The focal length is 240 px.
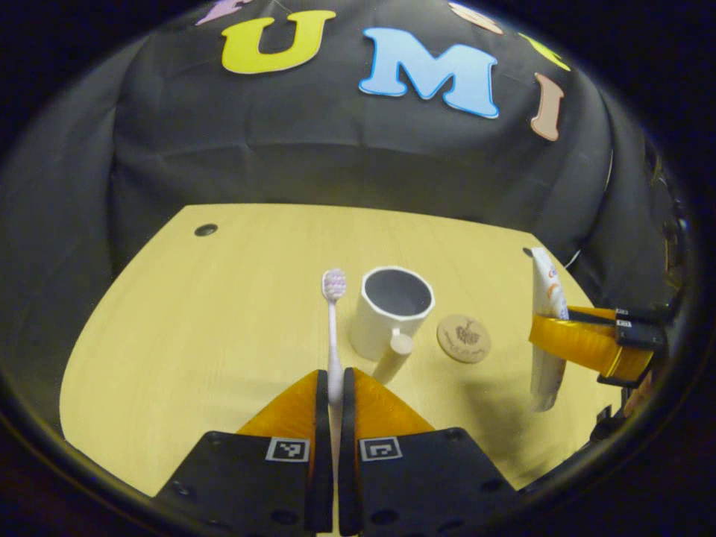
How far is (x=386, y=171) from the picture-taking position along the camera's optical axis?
1.871 ft

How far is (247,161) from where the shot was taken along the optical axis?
1.721 ft

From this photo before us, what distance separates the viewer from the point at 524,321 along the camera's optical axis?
0.362m

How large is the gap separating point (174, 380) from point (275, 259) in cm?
28.6

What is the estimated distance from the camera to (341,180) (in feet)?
1.922

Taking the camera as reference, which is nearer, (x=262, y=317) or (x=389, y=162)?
(x=262, y=317)

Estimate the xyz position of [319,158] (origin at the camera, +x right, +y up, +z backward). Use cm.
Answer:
(-8.9, 31.7, -54.0)

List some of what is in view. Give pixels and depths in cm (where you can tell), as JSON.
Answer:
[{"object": "cup", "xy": [392, 310]}, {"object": "toothbrush", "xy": [334, 328]}, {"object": "counter", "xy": [187, 336], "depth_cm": 25.5}, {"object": "coaster", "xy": [462, 338], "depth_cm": 32.1}]

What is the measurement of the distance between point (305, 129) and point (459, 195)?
0.457m

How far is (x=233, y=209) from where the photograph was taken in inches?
22.10

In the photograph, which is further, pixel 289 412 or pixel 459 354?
pixel 459 354

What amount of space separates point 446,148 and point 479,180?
147mm

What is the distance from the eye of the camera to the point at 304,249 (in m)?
0.449

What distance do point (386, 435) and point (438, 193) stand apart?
0.660 m

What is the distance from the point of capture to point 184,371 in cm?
21.3

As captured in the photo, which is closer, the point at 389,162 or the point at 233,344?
the point at 233,344

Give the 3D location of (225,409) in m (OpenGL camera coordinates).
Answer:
(-0.141, -0.180, -0.190)

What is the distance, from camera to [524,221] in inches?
25.65
